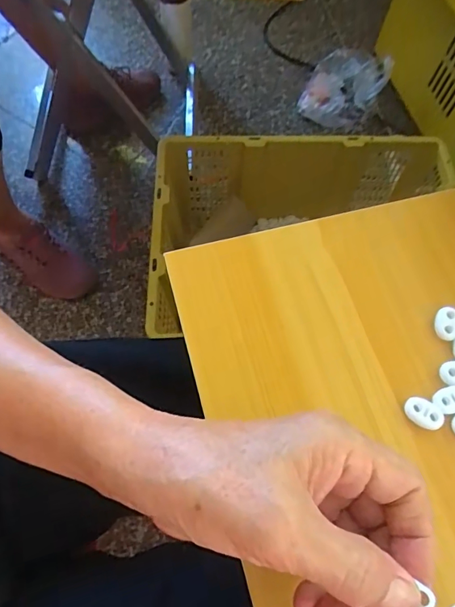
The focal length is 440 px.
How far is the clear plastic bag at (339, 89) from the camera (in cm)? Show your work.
Opposite edges: (364, 51), (324, 127)
Actual size ≈ 20.4 cm
Apparent size = √((364 - 324)² + (127 - 51)²) = 86 px
Depth = focal length · actual size / apparent size = 440 · 20.4 / 86 = 104.4 cm
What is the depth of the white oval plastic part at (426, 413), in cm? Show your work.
Opposite edges: (406, 400), (441, 427)
Actual size ≈ 2.6 cm
Apparent size = √((441 - 406)² + (427 - 400)²) = 44 px
Depth = focal length · actual size / apparent size = 440 · 2.6 / 44 = 26.0 cm
